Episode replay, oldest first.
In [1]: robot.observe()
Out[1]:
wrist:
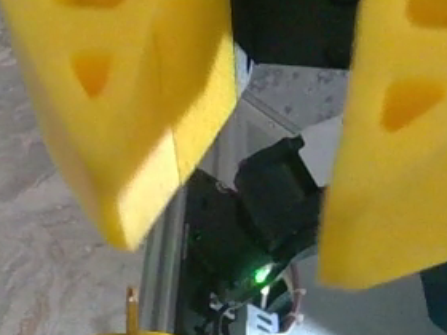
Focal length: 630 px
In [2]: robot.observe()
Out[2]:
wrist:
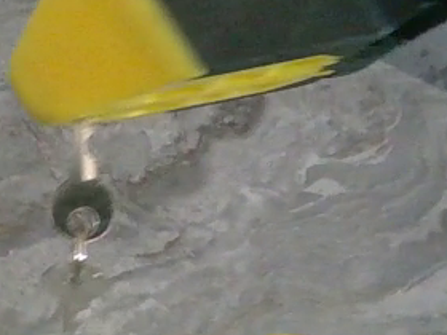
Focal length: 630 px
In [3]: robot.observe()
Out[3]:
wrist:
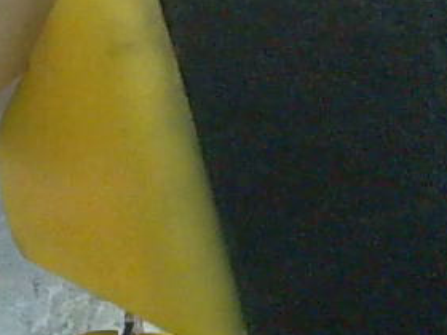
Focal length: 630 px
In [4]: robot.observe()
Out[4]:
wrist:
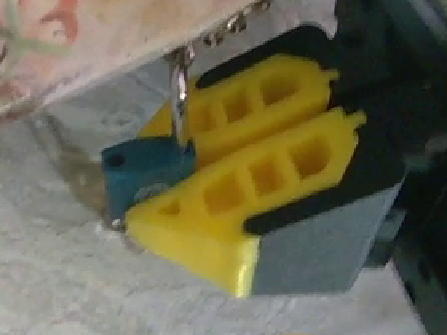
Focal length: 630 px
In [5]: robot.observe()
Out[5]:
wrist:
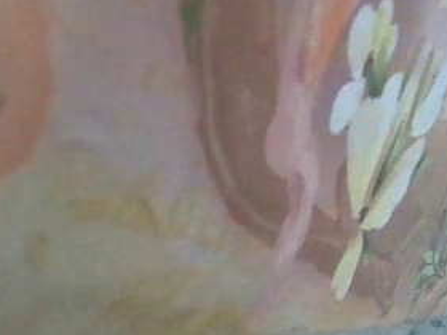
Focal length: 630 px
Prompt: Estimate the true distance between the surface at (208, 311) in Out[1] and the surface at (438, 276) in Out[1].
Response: Looks like 0.413 m.

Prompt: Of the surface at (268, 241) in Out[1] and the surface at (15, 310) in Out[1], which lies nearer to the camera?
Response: The surface at (15, 310) in Out[1], I think.

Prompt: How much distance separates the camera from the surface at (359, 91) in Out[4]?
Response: The depth is 0.167 m.

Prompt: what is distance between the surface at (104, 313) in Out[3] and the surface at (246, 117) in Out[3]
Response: Best guess: 0.097 m.

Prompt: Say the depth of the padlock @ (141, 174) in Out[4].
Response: 0.161 m.

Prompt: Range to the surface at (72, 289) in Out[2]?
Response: Close to 0.417 m.

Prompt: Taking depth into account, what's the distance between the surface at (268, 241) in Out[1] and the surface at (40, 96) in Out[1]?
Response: Around 0.461 m, point to point.

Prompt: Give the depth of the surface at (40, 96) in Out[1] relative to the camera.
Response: About 0.074 m from the camera.

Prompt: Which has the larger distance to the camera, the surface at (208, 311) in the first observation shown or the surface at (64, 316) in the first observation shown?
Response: The surface at (208, 311) in the first observation shown, I'd say.

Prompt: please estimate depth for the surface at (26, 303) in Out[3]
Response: 0.124 m, roughly.

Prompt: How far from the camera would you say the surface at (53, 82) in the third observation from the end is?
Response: The surface at (53, 82) in the third observation from the end sits about 0.060 m away.

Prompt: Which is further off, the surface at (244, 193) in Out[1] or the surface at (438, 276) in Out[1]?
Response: The more distant is the surface at (438, 276) in Out[1].

